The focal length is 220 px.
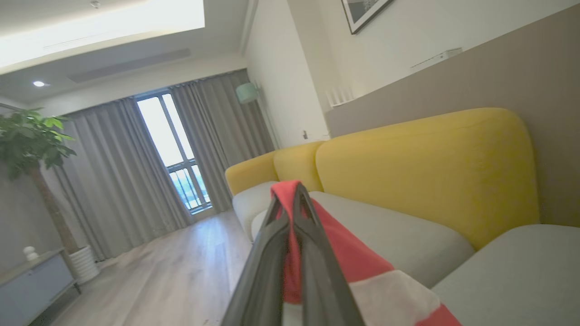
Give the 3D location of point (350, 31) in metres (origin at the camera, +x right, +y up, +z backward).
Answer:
(0.447, 1.046, -1.616)

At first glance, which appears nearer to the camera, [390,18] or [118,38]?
[390,18]

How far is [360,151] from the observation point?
115.0 centimetres

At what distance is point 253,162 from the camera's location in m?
2.786

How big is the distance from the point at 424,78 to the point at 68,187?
13.587ft

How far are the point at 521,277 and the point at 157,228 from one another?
12.436 feet

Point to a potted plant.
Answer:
(31, 145)

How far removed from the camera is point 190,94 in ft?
11.029

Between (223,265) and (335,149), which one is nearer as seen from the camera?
(335,149)

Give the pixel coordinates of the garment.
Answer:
(358, 262)

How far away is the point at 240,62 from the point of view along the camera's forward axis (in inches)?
137.89

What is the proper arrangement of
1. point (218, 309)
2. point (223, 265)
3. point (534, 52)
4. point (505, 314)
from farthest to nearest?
point (223, 265) > point (218, 309) > point (534, 52) > point (505, 314)

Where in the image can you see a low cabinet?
(31, 285)

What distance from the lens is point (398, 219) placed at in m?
0.868

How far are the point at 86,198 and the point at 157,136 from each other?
126.9 cm

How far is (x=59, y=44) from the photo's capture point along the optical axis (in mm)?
2029

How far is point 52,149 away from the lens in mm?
2210

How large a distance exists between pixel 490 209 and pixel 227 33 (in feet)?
11.013

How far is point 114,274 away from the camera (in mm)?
2339

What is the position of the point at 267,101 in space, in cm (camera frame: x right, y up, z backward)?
(-33.3, 104.1, -322.2)
